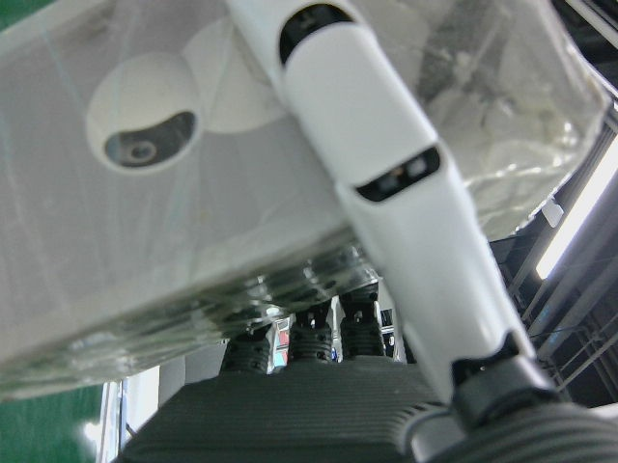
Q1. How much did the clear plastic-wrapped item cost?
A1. The photo doesn't show a price, so I can't tell what it cost.

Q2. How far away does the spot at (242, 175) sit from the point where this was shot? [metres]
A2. About 0.109 m from the camera.

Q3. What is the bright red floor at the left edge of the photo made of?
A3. The surface at the left edge is green, not red, and its material isn't clear.

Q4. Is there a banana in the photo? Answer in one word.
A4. No

